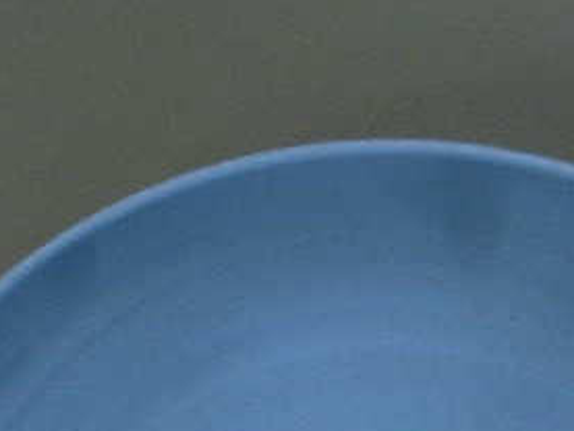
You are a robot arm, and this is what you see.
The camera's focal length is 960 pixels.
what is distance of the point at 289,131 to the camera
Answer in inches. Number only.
8.8
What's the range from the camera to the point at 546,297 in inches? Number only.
8.0
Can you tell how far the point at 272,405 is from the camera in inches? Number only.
8.4
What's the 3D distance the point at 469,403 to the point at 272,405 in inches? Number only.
1.7
